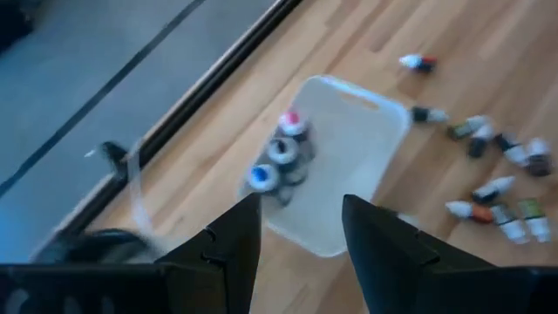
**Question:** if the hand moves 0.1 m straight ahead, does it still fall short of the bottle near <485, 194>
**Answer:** Yep

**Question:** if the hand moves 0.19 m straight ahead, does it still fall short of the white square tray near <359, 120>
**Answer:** Yep

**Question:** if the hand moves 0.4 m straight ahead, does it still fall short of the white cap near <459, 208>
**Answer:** Nope

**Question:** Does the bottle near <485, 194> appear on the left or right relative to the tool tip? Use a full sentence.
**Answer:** The lateral correction needed for the bottle near <485, 194> is to the right.

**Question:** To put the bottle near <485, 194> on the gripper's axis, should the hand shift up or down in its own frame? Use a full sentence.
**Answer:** In the tool frame, the vertical direction toward the bottle near <485, 194> is down.

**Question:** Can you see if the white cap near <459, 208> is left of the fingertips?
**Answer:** Nope

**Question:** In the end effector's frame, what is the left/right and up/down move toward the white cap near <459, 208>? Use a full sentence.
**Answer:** The sideways and vertical offset from the gripper's axis to the white cap near <459, 208> is 20.7 cm to the right and 11.7 cm down.

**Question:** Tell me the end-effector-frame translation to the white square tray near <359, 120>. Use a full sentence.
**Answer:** Measured from the fingertips in gripper coordinates, the white square tray near <359, 120> lies 9.9 cm to the right, 2.9 cm down and 29.6 cm forward.

